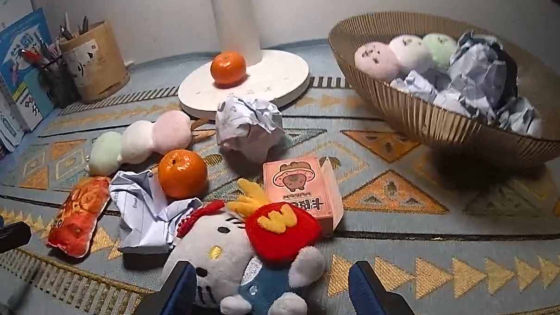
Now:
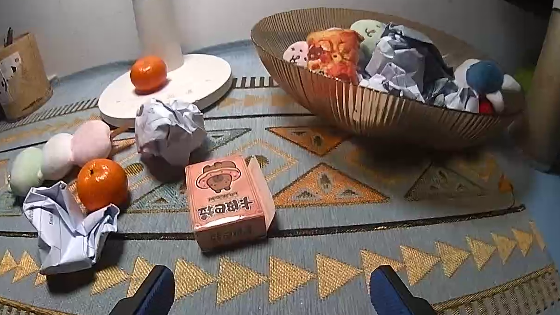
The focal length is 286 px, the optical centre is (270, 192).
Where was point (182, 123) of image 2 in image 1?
[262, 123]
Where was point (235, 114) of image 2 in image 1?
[311, 114]
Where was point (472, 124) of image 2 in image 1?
[532, 148]
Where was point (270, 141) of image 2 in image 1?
[344, 143]
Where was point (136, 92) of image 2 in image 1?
[216, 85]
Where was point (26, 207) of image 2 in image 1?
[112, 188]
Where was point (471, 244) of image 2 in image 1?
[518, 265]
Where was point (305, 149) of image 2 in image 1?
[376, 154]
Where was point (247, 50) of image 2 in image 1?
[324, 49]
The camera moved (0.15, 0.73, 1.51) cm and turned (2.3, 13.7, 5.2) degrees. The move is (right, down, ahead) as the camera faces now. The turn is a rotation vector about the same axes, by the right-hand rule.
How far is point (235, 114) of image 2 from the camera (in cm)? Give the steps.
Same point in image 1: (311, 114)
Lens distortion: small
With the camera's turn undone = (311, 114) rotated by (-2.3, -13.7, -5.2) degrees = (236, 126)
Parallax in y = 126 − 114 = 12 px
Pixels from centre = 126 − 192 = -66 px
Depth = (focal length × move down − pixels from centre × move ahead) ÷ parallax = (286 × 0.73 − (-66) × 1.51) ÷ 12 = (208.78 − (-99.66)) ÷ 12 = 308.44 ÷ 12 = 25.7 cm
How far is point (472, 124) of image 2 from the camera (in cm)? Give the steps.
Same point in image 1: (532, 148)
Lens distortion: too large to triangulate
Estimated depth ≈ 14.1 cm
